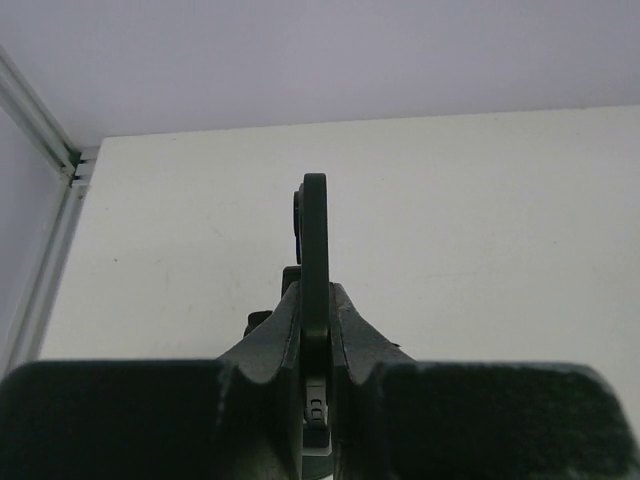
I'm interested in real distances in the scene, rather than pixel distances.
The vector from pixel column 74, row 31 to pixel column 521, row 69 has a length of 566 mm.
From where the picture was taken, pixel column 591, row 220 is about 471 mm away.
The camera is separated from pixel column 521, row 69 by 523 mm.
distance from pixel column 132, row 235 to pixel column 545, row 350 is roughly 472 mm
